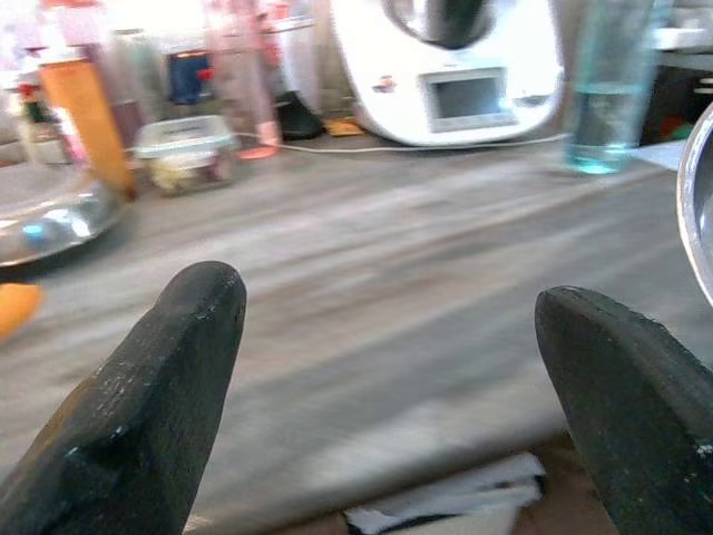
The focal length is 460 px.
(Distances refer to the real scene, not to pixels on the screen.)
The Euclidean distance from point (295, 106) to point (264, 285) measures 0.432 m.
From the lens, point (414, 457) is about 0.204 m away.
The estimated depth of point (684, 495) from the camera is 0.059 m.
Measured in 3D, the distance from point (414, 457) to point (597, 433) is 0.139 m.
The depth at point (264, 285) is 0.328 m.
